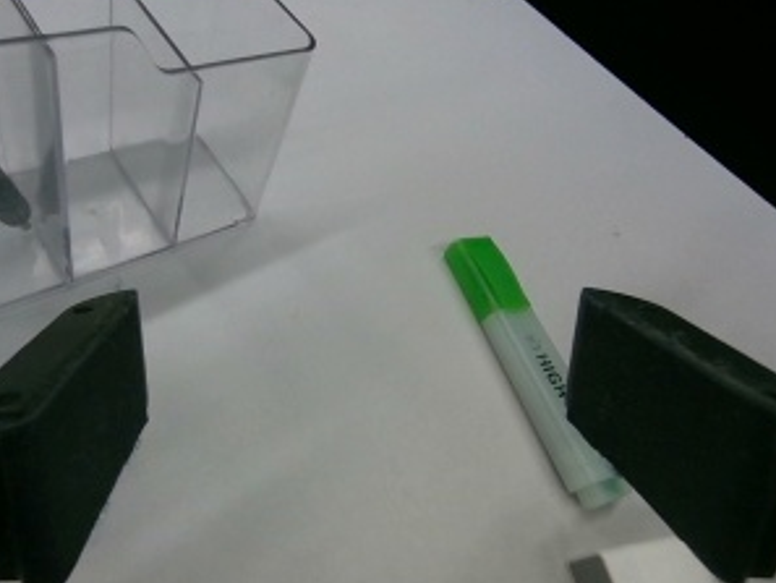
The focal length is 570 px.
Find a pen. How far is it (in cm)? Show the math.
Location: (531, 362)
Edge pixels: (466, 239), (605, 503)
Size in the image = sqrt((605 - 466)**2 + (503 - 239)**2) = 298 px
True size ~ 11.9 cm
Depth = focal length * true size / size in the image = 570 * 11.9 / 298 = 22.8 cm
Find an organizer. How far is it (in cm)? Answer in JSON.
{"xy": [118, 77], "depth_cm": 14.4}
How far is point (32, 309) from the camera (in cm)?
19.6
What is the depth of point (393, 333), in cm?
23.5
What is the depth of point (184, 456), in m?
0.182
